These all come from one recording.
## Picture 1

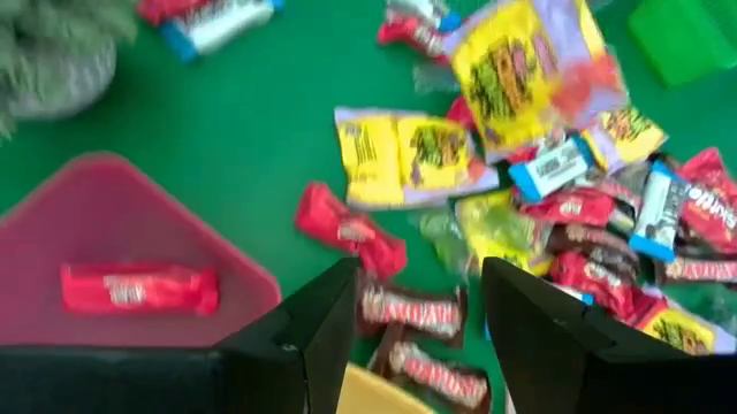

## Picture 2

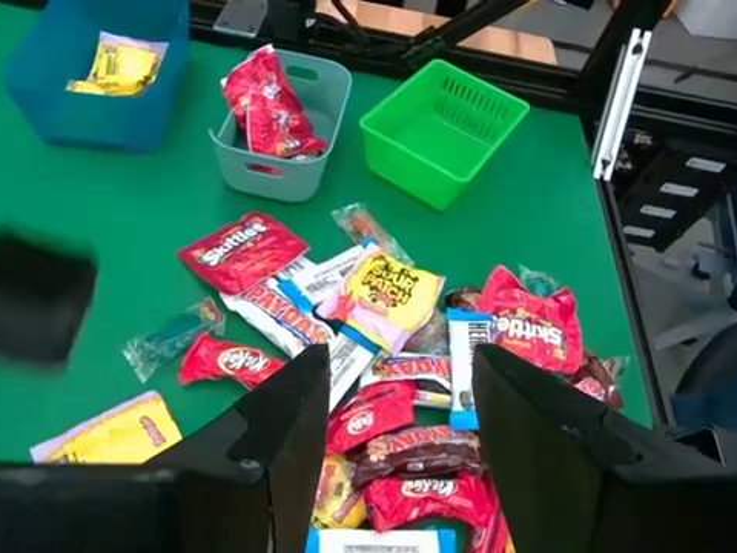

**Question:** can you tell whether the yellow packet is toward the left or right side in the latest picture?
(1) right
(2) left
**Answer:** 2

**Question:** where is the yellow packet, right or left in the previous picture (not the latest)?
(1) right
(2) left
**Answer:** 1

